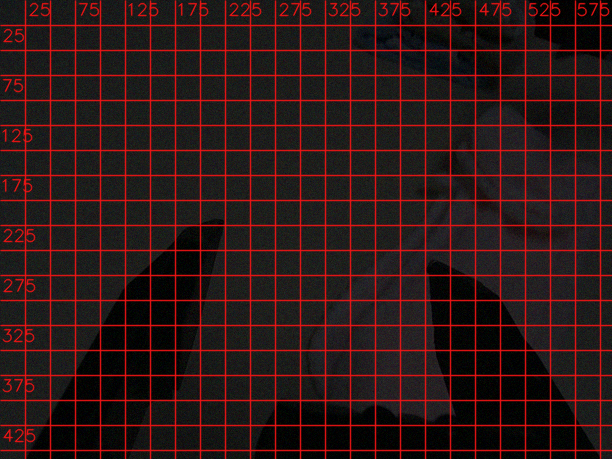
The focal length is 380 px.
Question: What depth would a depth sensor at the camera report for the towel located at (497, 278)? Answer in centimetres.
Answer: 26.5

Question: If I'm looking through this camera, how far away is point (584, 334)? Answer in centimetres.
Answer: 24.7

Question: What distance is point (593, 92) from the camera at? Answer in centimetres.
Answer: 46.0

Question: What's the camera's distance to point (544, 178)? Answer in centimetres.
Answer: 33.9

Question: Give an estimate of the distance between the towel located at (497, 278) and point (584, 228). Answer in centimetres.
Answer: 10.6

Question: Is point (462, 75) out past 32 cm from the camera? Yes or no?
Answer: yes

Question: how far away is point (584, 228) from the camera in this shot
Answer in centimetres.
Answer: 30.5

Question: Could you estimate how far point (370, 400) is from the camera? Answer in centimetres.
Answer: 21.9

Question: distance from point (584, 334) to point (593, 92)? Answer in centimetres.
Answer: 36.2

